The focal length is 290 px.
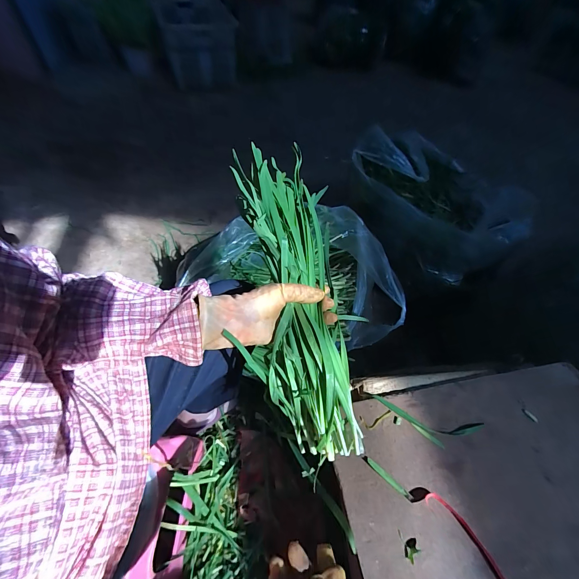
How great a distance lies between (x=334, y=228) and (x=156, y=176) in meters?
1.148

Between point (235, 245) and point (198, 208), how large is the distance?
1.704ft

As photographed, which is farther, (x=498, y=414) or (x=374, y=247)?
(x=374, y=247)

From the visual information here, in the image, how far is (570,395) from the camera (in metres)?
0.475

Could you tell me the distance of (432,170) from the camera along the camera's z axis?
3.124 ft

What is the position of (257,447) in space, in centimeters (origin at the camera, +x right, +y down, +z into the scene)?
(-7.3, 35.9, 65.1)

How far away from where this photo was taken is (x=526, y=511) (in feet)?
1.241

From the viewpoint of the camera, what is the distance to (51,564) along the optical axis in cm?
25.4

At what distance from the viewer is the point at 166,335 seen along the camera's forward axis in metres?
0.321

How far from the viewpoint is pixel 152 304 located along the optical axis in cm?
33.7

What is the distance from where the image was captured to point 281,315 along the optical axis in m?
0.369

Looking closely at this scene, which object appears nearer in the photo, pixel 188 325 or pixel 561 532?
pixel 188 325

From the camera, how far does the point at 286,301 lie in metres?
0.363

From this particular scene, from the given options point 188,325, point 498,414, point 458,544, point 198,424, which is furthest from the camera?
point 198,424

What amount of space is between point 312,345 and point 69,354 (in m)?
0.278

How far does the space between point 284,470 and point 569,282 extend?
73.1 cm

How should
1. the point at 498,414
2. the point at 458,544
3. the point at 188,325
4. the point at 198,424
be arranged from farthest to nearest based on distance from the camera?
the point at 198,424
the point at 498,414
the point at 458,544
the point at 188,325

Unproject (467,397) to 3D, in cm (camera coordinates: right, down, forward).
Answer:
(29.0, 17.7, 46.8)

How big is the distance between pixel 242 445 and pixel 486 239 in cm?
76.3

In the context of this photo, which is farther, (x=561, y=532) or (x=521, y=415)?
(x=521, y=415)

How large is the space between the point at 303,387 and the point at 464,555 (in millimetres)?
284

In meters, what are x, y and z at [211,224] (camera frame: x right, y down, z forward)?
(-0.313, -0.261, 1.155)

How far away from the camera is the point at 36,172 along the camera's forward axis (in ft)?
4.519
